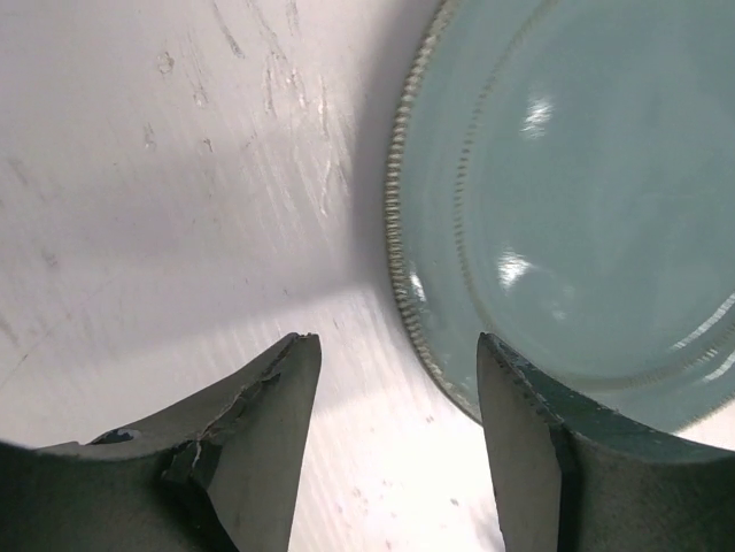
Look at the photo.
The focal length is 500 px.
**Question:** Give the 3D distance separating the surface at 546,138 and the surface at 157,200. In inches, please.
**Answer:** 5.4 inches

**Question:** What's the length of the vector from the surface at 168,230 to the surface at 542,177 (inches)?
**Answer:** 5.3 inches

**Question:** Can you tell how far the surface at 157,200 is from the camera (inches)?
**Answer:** 6.5 inches

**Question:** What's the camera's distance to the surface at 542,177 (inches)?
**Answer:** 7.4 inches

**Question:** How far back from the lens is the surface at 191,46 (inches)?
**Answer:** 6.0 inches

